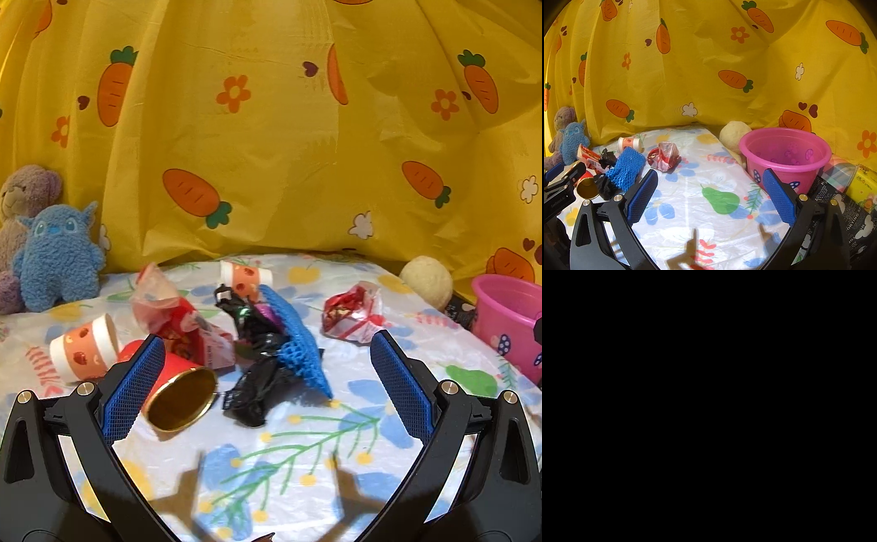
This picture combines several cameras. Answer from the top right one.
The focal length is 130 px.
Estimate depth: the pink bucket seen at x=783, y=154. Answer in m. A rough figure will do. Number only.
0.38
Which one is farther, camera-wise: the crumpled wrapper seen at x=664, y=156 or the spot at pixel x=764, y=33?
spot at pixel x=764, y=33
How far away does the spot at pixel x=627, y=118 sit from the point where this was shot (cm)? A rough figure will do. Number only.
53
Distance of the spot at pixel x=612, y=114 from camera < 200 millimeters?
Nope.
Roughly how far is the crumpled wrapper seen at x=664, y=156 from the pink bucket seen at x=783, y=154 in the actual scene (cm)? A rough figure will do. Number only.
37
